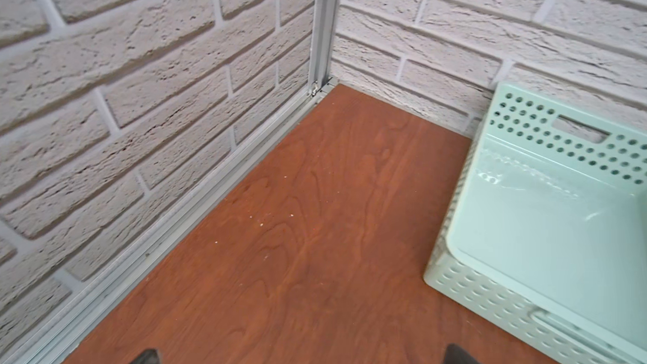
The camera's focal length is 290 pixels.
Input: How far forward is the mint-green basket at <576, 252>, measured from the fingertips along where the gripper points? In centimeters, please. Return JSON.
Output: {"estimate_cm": 22.4}
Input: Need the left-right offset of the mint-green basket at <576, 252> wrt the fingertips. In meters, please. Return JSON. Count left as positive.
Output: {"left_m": -0.340}
